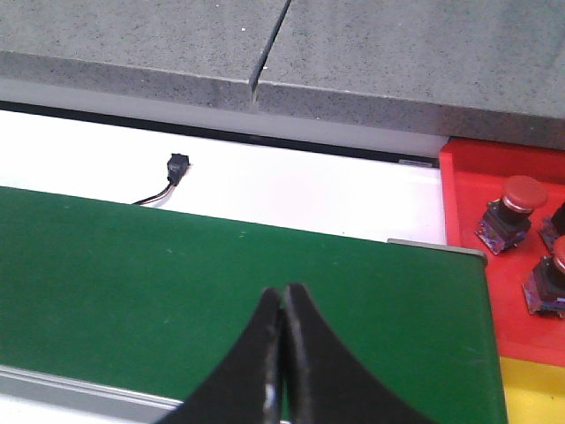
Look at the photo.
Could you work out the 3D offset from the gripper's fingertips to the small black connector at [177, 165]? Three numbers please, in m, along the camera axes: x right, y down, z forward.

(-0.119, -0.073, 0.377)

